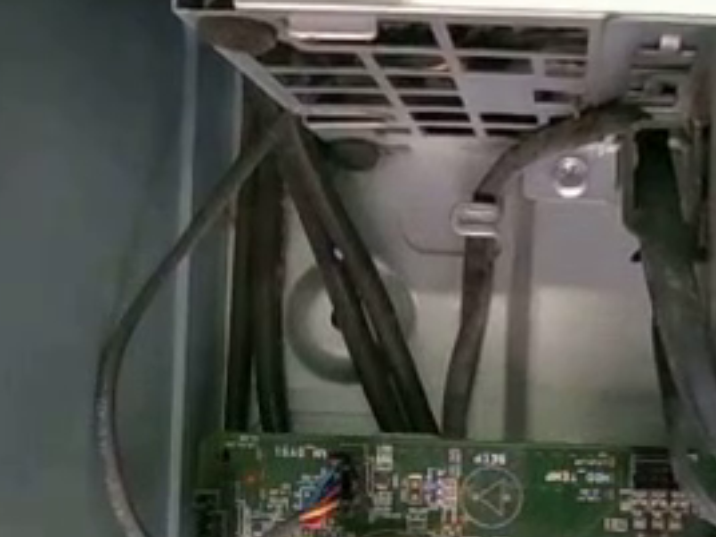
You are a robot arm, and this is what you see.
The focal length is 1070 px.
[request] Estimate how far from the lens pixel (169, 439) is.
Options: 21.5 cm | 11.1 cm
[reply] 21.5 cm
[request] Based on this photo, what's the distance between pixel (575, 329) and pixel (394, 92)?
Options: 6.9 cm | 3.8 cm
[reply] 6.9 cm
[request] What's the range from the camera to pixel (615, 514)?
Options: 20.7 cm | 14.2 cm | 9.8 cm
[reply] 20.7 cm
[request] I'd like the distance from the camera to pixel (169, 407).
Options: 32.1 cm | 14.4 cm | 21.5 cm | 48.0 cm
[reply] 21.5 cm
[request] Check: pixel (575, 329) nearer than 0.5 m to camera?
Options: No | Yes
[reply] Yes
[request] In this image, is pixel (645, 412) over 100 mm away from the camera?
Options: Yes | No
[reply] Yes
